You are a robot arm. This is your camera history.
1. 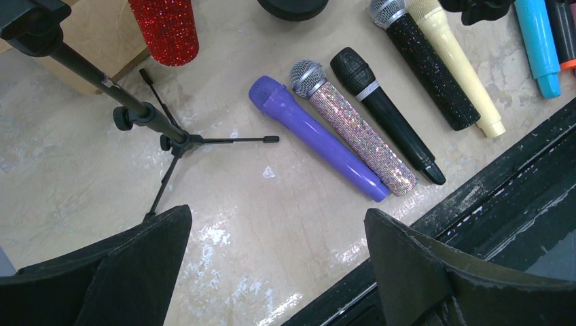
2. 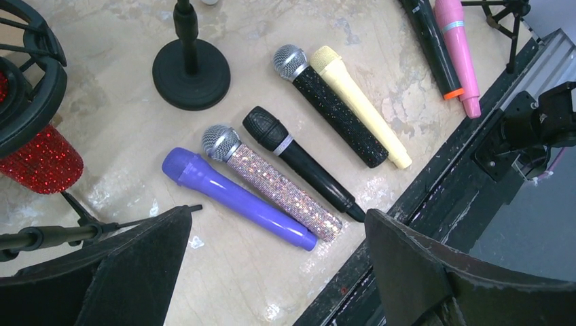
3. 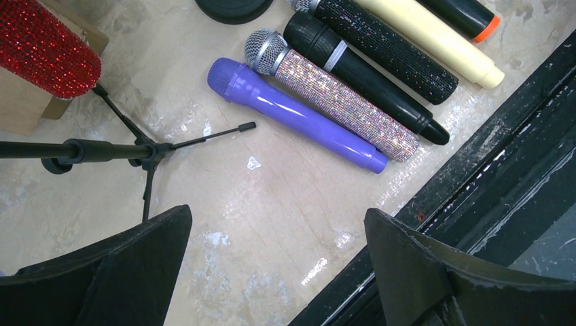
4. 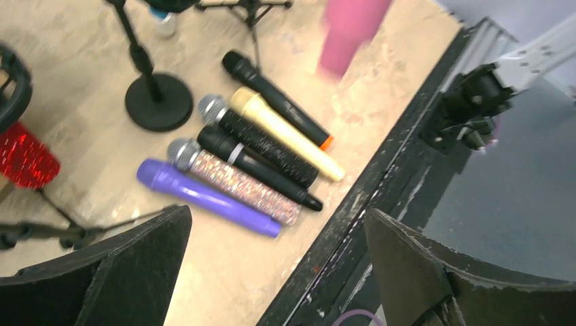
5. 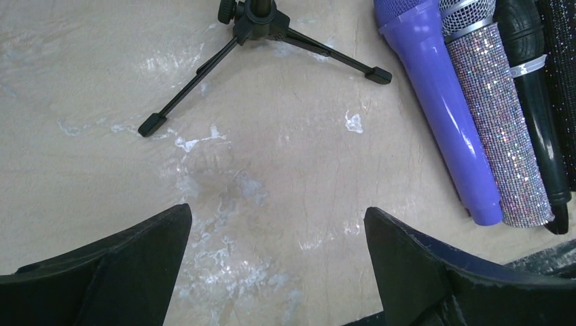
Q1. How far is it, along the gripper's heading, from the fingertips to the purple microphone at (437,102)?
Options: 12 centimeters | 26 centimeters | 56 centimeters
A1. 12 centimeters

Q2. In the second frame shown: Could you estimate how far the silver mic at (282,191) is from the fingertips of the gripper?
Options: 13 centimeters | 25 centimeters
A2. 25 centimeters

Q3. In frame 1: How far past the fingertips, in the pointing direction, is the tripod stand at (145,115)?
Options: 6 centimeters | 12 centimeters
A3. 12 centimeters

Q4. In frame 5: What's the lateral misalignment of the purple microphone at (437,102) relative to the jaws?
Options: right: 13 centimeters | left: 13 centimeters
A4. right: 13 centimeters

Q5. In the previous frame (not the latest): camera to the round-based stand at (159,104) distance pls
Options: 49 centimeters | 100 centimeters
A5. 49 centimeters

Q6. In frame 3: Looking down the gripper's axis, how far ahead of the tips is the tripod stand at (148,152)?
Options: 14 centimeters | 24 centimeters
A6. 14 centimeters

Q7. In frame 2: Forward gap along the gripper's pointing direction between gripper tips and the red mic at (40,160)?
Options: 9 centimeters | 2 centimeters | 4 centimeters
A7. 4 centimeters

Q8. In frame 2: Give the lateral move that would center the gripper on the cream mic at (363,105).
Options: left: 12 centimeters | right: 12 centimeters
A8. right: 12 centimeters

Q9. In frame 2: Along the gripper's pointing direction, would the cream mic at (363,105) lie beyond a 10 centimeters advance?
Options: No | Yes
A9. Yes

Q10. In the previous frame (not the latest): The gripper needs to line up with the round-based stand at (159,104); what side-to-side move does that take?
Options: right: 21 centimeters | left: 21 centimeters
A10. left: 21 centimeters

